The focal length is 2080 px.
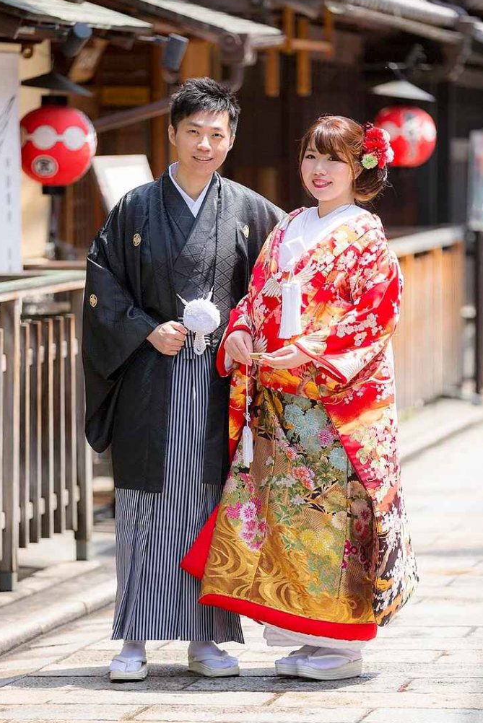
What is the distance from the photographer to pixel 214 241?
7.48 metres

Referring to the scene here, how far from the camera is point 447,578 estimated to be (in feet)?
32.3

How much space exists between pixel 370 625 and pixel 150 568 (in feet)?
2.64

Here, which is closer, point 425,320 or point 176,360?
point 176,360

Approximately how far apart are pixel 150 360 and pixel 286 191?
37.5ft

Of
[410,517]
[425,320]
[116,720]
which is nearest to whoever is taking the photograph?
[116,720]

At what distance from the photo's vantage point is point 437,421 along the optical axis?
16.8 m

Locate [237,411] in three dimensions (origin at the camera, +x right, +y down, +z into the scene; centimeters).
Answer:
(-2, 18, 738)

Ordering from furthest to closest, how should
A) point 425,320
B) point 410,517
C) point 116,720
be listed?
1. point 425,320
2. point 410,517
3. point 116,720

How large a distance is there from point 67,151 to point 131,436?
444 cm

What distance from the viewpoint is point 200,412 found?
7.45 m

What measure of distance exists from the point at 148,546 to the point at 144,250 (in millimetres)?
1059

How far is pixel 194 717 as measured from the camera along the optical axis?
6.68 meters

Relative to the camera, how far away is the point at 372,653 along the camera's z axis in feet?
26.1

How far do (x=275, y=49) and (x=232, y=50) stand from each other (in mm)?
3638

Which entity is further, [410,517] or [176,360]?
[410,517]

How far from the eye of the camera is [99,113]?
1549cm

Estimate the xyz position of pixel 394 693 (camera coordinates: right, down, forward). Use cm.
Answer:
(52, 112, 702)

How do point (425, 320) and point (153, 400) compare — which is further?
point (425, 320)

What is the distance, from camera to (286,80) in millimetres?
18289

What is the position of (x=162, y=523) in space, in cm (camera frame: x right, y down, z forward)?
(-28, 58, 738)

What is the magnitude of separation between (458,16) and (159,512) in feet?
34.8

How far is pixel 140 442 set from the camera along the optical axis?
7.46 metres
